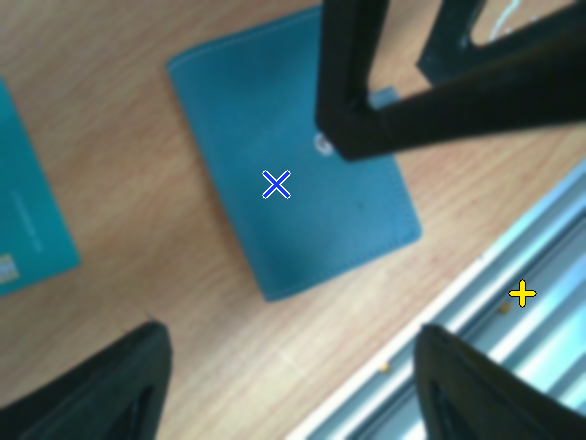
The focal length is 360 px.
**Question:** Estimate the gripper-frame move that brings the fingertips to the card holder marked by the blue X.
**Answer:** left 0.3 inches; up 0.9 inches; forward 2.5 inches

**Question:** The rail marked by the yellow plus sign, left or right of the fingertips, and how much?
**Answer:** right 4.8 inches

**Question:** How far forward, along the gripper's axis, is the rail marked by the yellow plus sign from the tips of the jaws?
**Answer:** 3.3 inches

